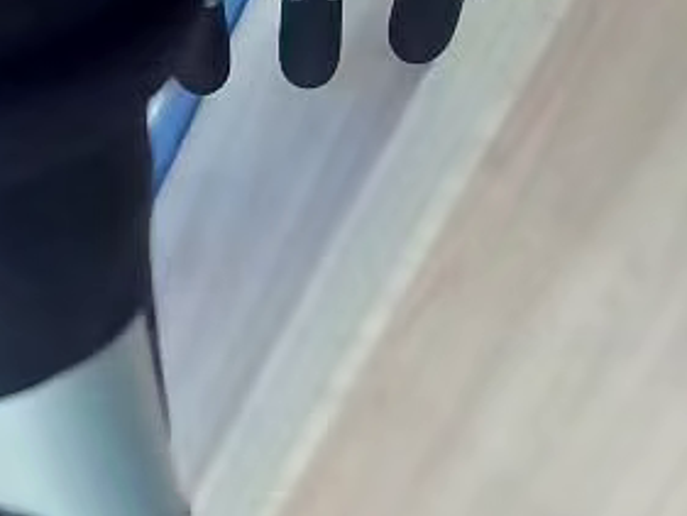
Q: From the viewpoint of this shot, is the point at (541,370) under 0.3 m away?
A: no
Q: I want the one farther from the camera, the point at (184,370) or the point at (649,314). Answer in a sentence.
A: As for the point at (184,370) and the point at (649,314), the farther away is the point at (649,314).
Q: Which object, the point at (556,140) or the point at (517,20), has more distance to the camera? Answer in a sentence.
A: Looking at the point at (556,140) and the point at (517,20), the one further back is the point at (556,140).
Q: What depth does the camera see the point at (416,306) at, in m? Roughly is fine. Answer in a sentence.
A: From where the picture was taken, the point at (416,306) is about 0.62 m away.
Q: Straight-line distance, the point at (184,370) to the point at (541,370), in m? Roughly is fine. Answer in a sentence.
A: Going straight from the point at (184,370) to the point at (541,370) covers 0.39 m.
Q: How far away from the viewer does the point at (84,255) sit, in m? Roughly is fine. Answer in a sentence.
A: Judging by eye, the point at (84,255) is 0.06 m from the camera.
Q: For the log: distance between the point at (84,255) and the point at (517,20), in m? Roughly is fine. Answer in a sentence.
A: A string stretched from the point at (84,255) to the point at (517,20) would measure 0.14 m.
